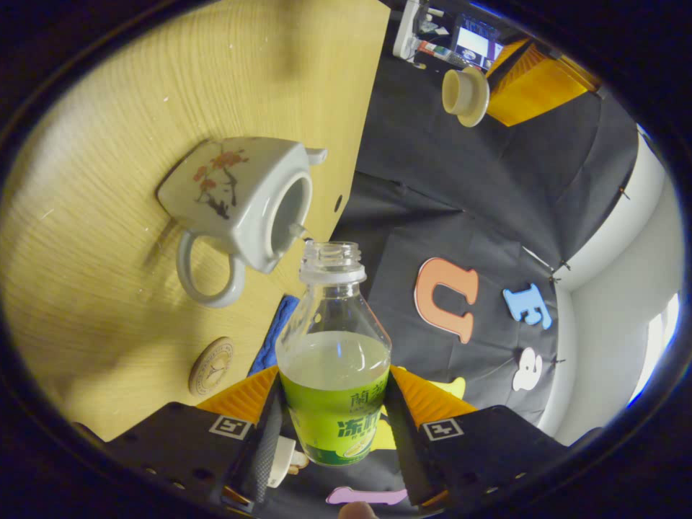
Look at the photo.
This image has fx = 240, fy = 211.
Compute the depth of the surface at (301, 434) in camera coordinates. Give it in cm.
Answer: About 10.3 cm
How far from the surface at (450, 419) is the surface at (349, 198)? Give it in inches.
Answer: About 37.7 in
